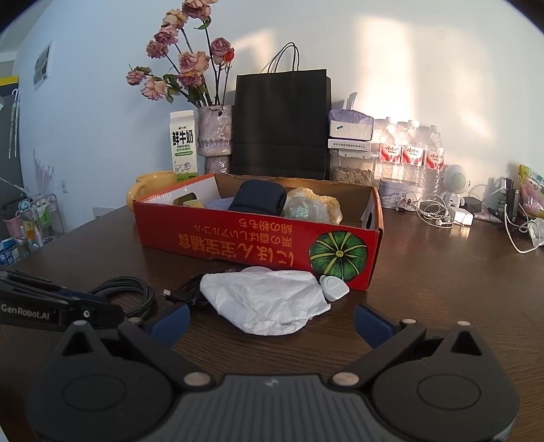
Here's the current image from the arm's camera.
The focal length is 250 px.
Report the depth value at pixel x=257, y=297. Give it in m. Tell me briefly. Approximately 0.213 meters.
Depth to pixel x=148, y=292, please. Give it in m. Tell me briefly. Its depth is about 0.235 meters.
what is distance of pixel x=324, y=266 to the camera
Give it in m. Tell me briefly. Its depth is about 0.259 meters.
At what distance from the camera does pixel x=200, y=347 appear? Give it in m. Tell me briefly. It's about 0.186 meters away.
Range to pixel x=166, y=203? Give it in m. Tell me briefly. Maybe 0.387 meters.
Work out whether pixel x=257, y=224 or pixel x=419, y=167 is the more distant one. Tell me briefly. It would be pixel x=419, y=167.
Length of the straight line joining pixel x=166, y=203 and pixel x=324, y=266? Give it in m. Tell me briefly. It's about 0.278 meters.
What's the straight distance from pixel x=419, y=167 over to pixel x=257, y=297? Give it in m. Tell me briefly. Best guess: 0.591 meters.
